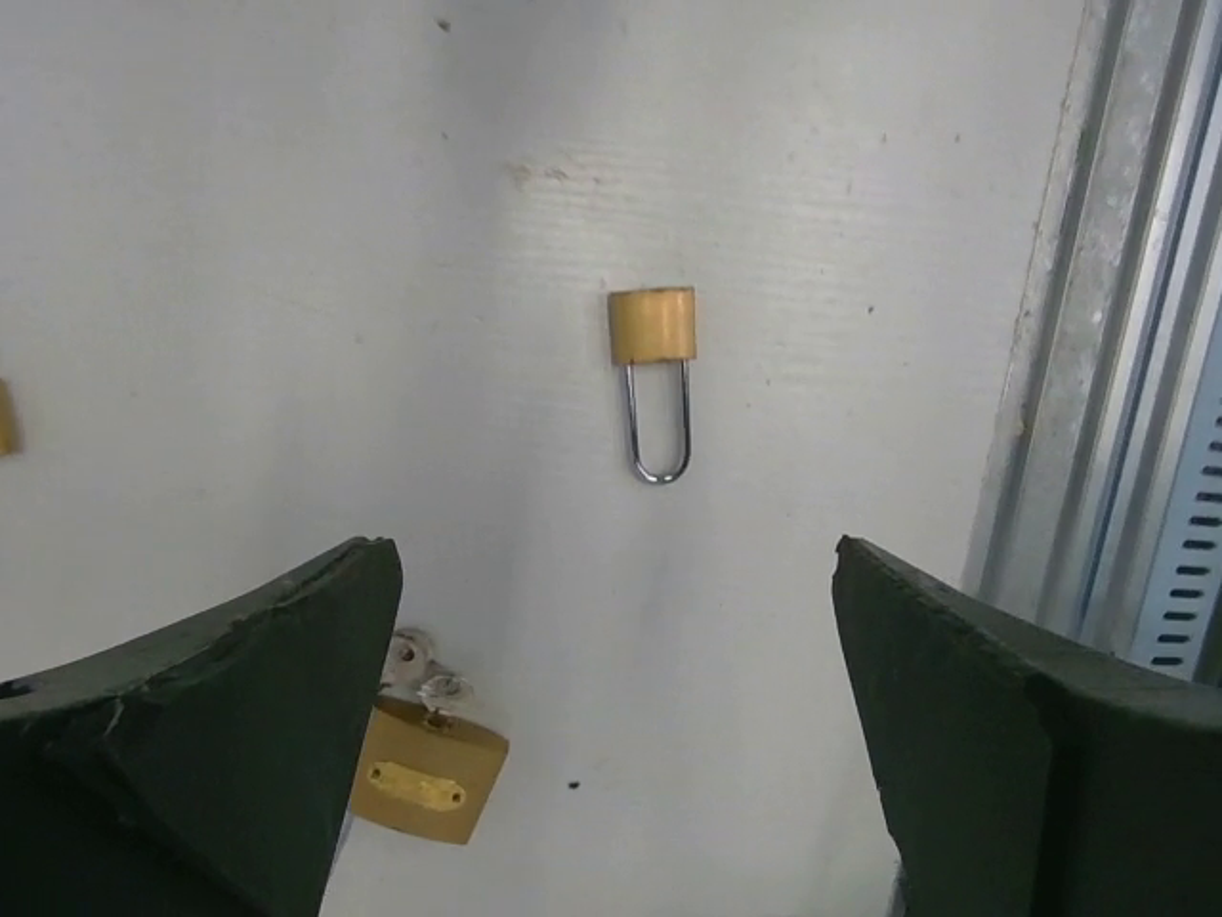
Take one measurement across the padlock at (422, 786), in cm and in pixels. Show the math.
Physical size ≈ 4.6 cm
Edge pixels: (407, 831), (446, 715)
Apparent size = √((446 - 407)² + (831 - 715)²) = 122 px
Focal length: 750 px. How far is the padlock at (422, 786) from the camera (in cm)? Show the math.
Depth = focal length × physical size / apparent size = 750 × 4.6 / 122 = 28.3 cm
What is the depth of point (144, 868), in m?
0.073
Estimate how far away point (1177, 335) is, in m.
0.310
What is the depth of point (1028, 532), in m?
0.320
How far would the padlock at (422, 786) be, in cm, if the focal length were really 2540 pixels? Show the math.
Depth = focal length × physical size / apparent size = 2540 × 4.6 / 122 = 95.8 cm
